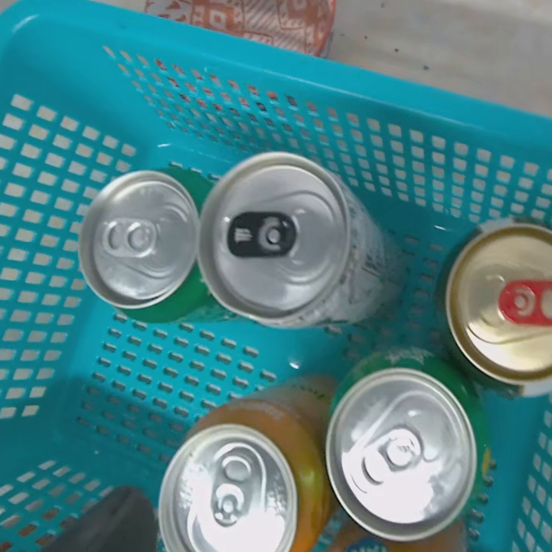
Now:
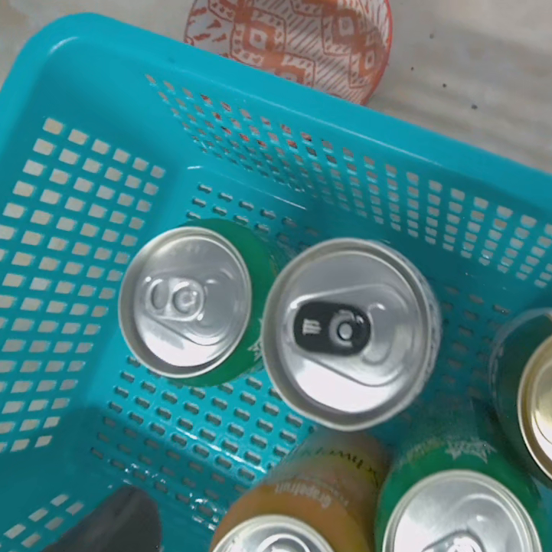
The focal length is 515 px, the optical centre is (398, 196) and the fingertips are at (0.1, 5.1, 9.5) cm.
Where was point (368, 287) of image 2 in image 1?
[295, 196]
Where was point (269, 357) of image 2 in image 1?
[206, 266]
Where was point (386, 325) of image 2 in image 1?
[310, 228]
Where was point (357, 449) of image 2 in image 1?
[316, 384]
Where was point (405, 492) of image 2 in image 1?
[345, 394]
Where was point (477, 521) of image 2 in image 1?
[413, 415]
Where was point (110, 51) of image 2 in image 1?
[69, 26]
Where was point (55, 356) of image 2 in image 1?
[37, 327]
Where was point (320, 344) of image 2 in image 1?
[251, 249]
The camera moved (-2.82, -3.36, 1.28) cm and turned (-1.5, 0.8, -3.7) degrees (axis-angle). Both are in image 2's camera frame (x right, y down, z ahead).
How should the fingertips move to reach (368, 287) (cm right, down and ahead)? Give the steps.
Match in image 1: (295, 196)
Lens distortion: small
Without the rotation = (295, 196) rotated by (1.5, -0.8, 3.7) degrees = (288, 176)
Shift in y = 176 − 287 = -111 px
Pixels from centre = 176 − 196 = -20 px
Depth = (focal length × move down − pixels from centre × move ahead) ÷ shift = (515 × (-3.36) − (-20) × 1.28) ÷ (-111) = (-1730.4 − (-25.6)) ÷ (-111) = -1704.8 ÷ (-111) = 15.4 cm
Right of the camera ≈ -0.9 cm
Down from the camera ≈ 2.5 cm
From the fingertips = (right, down, depth) − fingertips = (-0.9, 2.5, 15.4) − (0.1, 5.1, 9.5) = (-1.0, -2.6, 5.9) cm
Would the fingertips close on that exact spot? no
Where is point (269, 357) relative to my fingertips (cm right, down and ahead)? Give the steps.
Match in image 1: (206, 266)
Lens distortion: small
Without the rotation = (206, 266) rotated by (1.5, -0.8, 3.7) degrees = (195, 240)
Shift in y = 240 − 357 = -117 px
Pixels from centre = 240 − 196 = 44 px
Depth = (focal length × move down − pixels from centre × move ahead) ÷ shift = (515 × (-3.36) − 44 × 1.28) ÷ (-117) = (-1730.4 − 56.32) ÷ (-117) = -1786.72 ÷ (-117) = 15.3 cm
Right of the camera ≈ -3.8 cm
Down from the camera ≈ 4.5 cm
From the fingertips = (right, down, depth) − fingertips = (-3.8, 4.5, 15.3) − (0.1, 5.1, 9.5) = (-3.9, -0.6, 5.8) cm
Would the fingertips close on that exact spot? no
